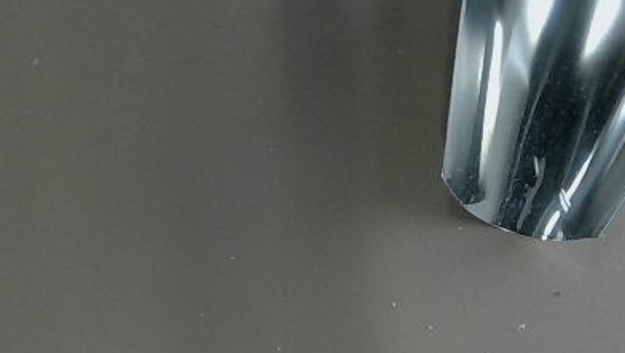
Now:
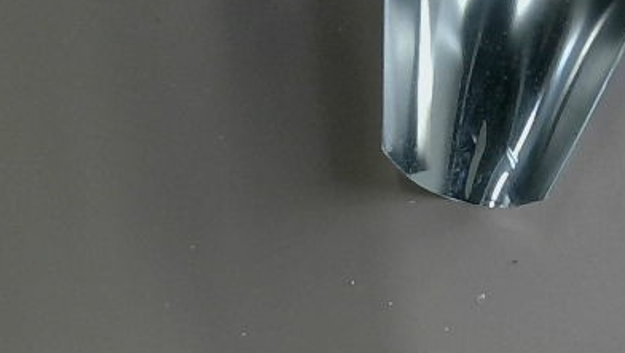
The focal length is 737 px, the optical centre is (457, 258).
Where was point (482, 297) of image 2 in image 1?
[522, 327]
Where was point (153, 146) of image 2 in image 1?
[201, 153]
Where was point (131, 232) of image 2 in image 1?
[171, 238]
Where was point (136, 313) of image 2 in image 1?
[169, 321]
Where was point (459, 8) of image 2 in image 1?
[531, 42]
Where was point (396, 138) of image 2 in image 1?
[455, 165]
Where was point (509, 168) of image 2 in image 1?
[564, 203]
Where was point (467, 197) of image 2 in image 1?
[519, 228]
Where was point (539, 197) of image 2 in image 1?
[593, 234]
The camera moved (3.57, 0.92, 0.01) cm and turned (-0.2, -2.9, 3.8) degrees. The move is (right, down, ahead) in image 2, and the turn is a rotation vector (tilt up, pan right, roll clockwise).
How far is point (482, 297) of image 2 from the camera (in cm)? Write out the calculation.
Match in image 1: (522, 327)
Lens distortion: small
Corrected for the turn = (522, 327) rotated by (0.2, 2.9, -3.8) degrees = (564, 319)
Disparity in x = 564 - 482 = 82 px
Pixels from centre = 564 - 457 = 107 px
Depth = (focal length * move right - pixels from centre * move ahead) / disparity = (737 * 3.57 - 107 * 0.01) / 82 = (2631.09 - 1.07) / 82 = 2630.02 / 82 = 32.1 cm
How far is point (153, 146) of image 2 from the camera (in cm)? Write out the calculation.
Match in image 1: (201, 153)
Lens distortion: small
Corrected for the turn = (201, 153) rotated by (0.2, 2.9, -3.8) degrees = (236, 168)
Disparity in x = 236 - 153 = 83 px
Pixels from centre = 236 - 457 = -221 px
Depth = (focal length * move right - pixels from centre * move ahead) / disparity = (737 * 3.57 - (-221) * 0.01) / 83 = (2631.09 - (-2.21)) / 83 = 2633.3 / 83 = 31.7 cm
